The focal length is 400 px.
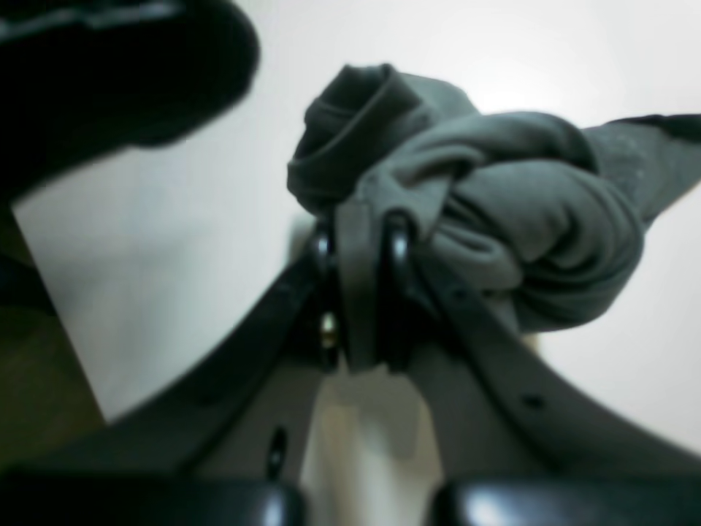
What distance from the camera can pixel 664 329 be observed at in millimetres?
211

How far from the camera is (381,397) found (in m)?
0.23

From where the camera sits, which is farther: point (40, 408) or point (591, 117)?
point (40, 408)

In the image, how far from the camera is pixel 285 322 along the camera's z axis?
7.8cm

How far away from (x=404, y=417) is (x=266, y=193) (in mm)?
170

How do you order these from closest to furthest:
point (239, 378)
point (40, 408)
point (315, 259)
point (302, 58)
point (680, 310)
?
point (239, 378) < point (315, 259) < point (680, 310) < point (302, 58) < point (40, 408)

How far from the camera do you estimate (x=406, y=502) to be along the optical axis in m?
0.22

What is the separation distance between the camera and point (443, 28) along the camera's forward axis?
279 mm

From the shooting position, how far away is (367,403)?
9.27 inches

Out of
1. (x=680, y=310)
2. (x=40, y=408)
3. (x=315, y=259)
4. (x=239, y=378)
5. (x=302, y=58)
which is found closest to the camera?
(x=239, y=378)

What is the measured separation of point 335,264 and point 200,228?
0.21 meters

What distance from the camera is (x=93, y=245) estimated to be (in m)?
0.30

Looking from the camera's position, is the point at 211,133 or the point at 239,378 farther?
the point at 211,133

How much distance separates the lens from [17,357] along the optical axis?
115.8cm

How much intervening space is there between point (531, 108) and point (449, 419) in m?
0.24

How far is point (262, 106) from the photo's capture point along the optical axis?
0.966ft

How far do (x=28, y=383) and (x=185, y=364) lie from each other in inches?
47.04

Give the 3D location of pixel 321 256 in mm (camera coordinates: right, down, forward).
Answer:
(-7, -2, 101)

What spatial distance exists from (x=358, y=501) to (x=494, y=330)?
0.650 ft

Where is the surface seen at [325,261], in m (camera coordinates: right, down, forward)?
(-0.006, 0.000, 0.100)

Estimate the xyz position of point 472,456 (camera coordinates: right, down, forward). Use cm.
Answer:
(2.1, 3.4, 6.9)

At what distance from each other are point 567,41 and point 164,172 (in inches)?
11.61
